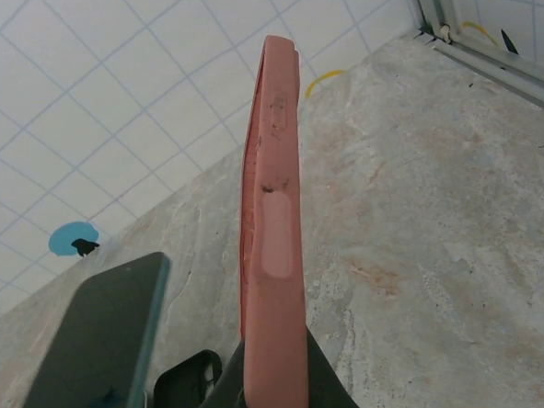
If I'm looking through this camera, how far away is the spot at pixel (376, 289)? Use metres.

0.271 metres

If I'm looking through this camera, how far away is the pink case at (273, 217)? Use metres.

0.077 metres

If I'm looking through this camera, how far away is the spot at pixel (52, 253)? Use metres.

0.597 metres

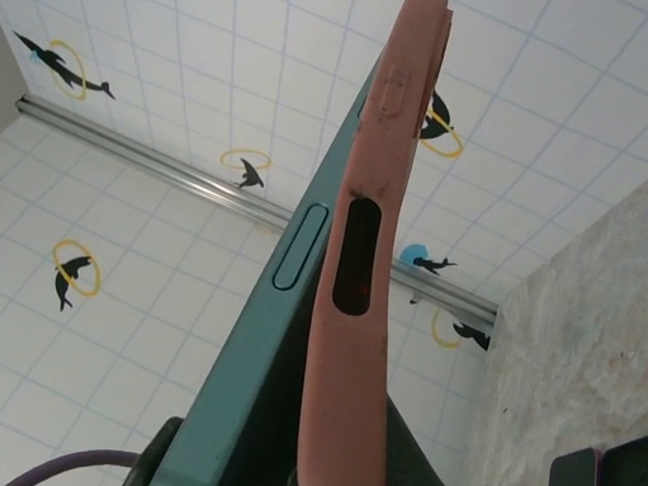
If I'm looking through this camera, how far away is the phone case at (359, 300)? Use metres.

0.076 metres

If I'm looking through this camera, how far away is the spot at pixel (169, 243)? Use metres.

0.861 metres

If I'm looking through this camera, how far away is the spot at pixel (231, 397)? Use metres.

0.083 metres

